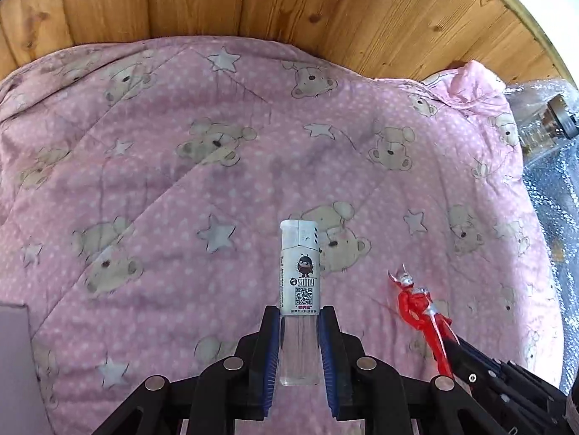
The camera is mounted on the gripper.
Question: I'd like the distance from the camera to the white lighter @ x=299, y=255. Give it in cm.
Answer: It's roughly 12.8 centimetres from the lens.

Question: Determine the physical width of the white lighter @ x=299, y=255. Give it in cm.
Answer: About 1.9 centimetres, judging by the image.

